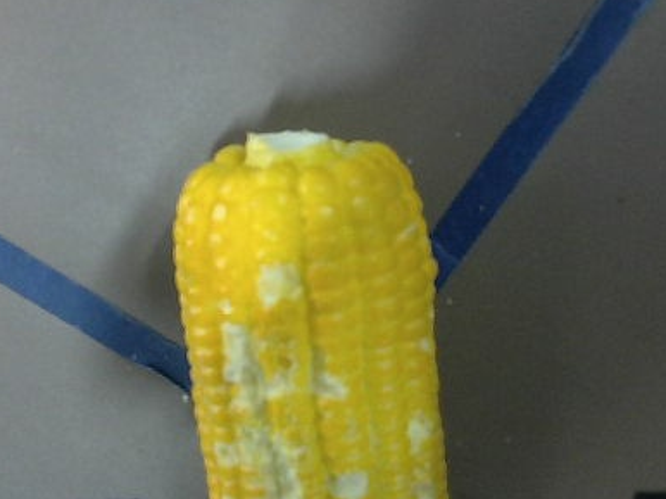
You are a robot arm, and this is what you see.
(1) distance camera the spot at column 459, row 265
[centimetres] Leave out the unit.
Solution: 19.4
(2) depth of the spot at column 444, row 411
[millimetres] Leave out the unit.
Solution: 203
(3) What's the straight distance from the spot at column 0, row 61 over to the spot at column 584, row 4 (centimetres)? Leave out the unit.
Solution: 13.2
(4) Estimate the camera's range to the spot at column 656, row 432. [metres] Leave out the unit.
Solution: 0.206
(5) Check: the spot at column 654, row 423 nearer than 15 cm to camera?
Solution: no
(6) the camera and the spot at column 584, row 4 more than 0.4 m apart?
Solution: no
